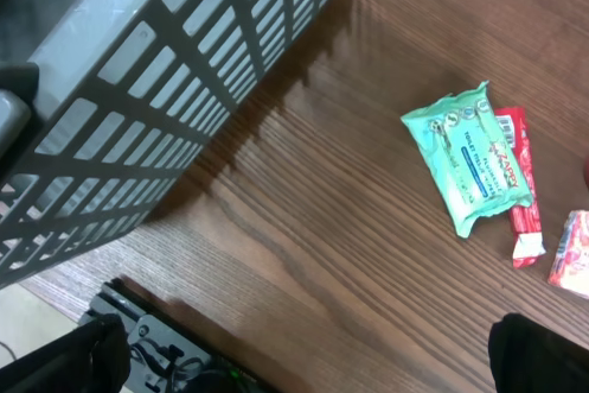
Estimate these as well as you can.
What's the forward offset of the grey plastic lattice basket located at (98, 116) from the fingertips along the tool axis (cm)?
8.3
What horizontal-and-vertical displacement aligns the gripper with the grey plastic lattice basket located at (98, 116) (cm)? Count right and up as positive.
[-8.7, 3.4]
